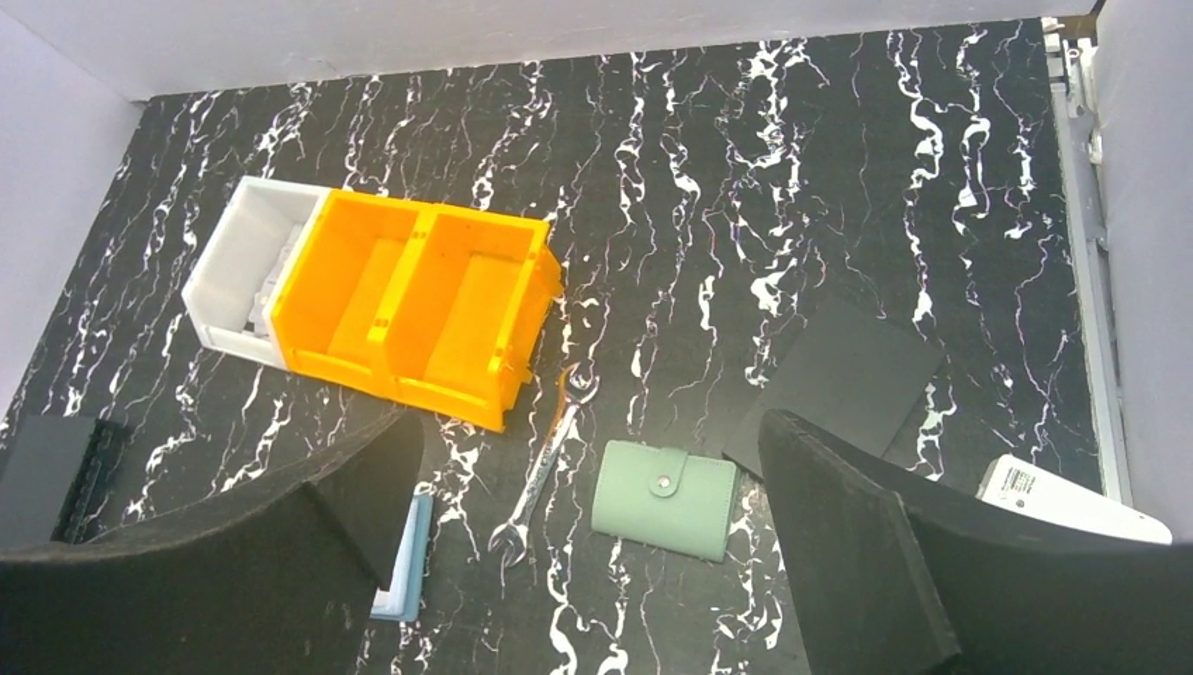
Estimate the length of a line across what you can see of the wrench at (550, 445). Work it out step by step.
Actual span ≈ 18.5 cm
Edges: (502, 559), (587, 361)
Span in pixels = √((587 - 502)² + (559 - 361)²) = 215 px
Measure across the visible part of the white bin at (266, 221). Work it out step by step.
Actual span ≈ 18.3 cm
Edges: (228, 352), (271, 180)
Span in pixels = √((271 - 228)² + (352 - 180)²) = 177 px
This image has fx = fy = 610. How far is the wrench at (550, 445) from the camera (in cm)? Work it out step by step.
Distance = focal length · actual span / span in pixels = 610 · 18.5 / 215 = 52.5 cm
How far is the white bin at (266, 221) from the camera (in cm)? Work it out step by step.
Distance = focal length · actual span / span in pixels = 610 · 18.3 / 177 = 63.1 cm
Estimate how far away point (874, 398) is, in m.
0.462
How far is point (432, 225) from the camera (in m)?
0.555
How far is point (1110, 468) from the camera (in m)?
0.431
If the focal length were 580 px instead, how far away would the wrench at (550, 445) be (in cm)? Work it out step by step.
Distance = focal length · actual span / span in pixels = 580 · 18.5 / 215 = 49.9 cm
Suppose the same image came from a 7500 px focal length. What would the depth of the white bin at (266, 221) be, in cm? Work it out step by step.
Distance = focal length · actual span / span in pixels = 7500 · 18.3 / 177 = 775.4 cm
